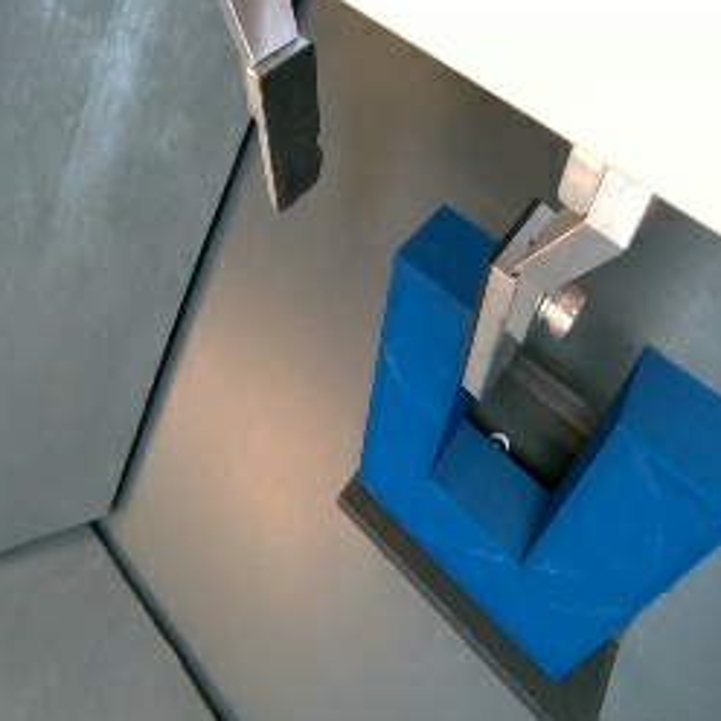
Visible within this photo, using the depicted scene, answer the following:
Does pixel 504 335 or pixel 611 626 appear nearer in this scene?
pixel 504 335

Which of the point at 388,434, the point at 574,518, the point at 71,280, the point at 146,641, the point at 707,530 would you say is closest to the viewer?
the point at 707,530

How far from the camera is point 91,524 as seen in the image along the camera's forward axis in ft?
1.08

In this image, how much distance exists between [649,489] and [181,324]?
26.6 cm

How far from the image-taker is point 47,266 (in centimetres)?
26.1

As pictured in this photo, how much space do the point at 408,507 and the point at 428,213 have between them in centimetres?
11.0

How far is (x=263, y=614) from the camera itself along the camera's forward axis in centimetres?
26.6

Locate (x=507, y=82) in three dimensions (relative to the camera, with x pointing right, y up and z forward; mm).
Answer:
(23, 33, 71)

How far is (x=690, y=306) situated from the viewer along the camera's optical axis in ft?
0.60

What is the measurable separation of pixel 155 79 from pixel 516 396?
0.752 ft

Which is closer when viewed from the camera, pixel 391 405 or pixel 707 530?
pixel 707 530

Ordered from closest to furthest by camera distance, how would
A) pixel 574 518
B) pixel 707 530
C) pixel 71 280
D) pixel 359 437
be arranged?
pixel 707 530 → pixel 574 518 → pixel 359 437 → pixel 71 280

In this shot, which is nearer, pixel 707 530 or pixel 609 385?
pixel 707 530

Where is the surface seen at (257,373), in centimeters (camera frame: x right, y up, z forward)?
(-6.2, -0.6, 27.0)

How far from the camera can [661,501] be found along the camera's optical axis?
115 mm

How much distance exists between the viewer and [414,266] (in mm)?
137

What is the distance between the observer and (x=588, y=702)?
173 millimetres

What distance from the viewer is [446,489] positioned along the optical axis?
173 mm

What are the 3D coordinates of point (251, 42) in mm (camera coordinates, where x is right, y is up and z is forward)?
(-32, 71, 132)

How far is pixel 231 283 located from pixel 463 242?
0.576 feet

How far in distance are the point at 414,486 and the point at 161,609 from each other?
21.2cm

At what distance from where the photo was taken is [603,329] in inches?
7.75

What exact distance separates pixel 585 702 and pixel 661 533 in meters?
0.08
